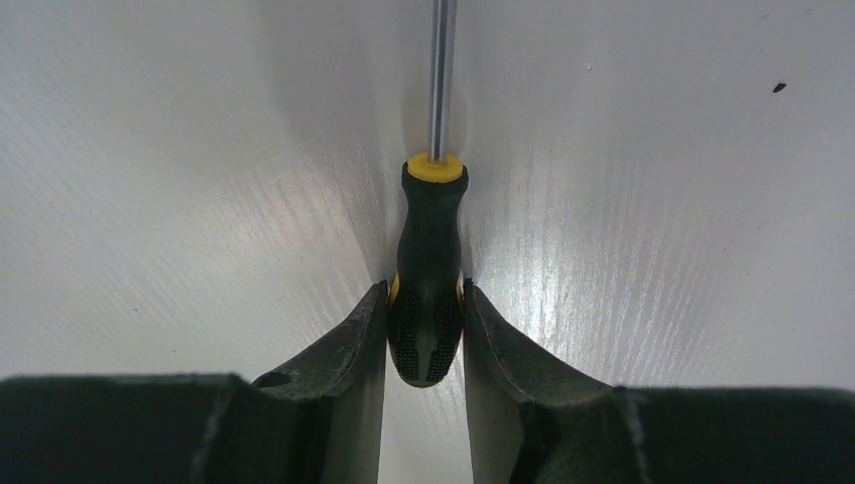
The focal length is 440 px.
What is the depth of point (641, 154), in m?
0.12
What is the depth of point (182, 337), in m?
0.17
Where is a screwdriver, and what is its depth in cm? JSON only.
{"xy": [425, 292], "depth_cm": 13.0}
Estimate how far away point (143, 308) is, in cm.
16.0
